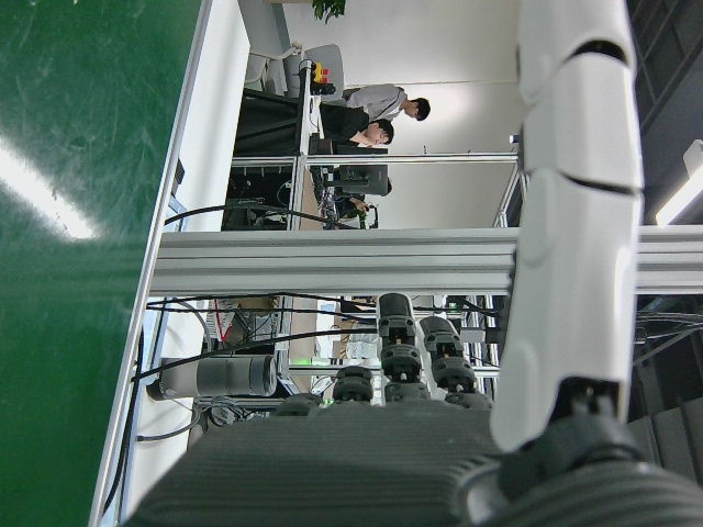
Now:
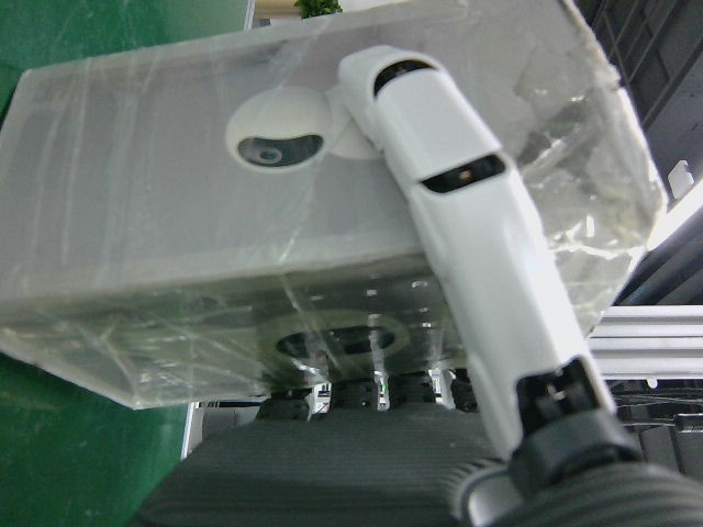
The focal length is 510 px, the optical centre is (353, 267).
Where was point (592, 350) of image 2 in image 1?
hidden
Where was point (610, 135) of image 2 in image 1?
out of view
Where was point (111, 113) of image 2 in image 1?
out of view
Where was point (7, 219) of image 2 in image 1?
out of view
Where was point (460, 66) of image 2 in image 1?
out of view
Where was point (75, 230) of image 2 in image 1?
out of view
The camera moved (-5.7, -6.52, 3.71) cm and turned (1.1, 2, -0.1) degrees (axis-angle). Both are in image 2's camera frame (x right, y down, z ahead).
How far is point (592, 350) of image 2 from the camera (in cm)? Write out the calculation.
Same point in image 1: hidden, so can't triangulate
Depth by eye ≈ 44.6 cm
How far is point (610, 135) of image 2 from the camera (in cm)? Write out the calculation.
Same point in image 1: out of view, so can't triangulate
Depth by eye ≈ 9.8 cm
